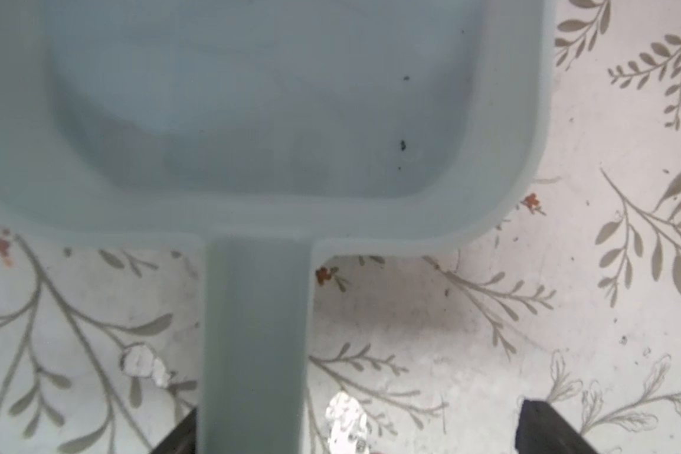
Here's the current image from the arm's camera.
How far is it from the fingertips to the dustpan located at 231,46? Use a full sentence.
The gap from the gripper tips to the dustpan located at 231,46 is around 0.092 metres.

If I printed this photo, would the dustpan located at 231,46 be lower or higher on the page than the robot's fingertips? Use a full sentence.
In the photo, the dustpan located at 231,46 appears higher than the robot's fingertips.

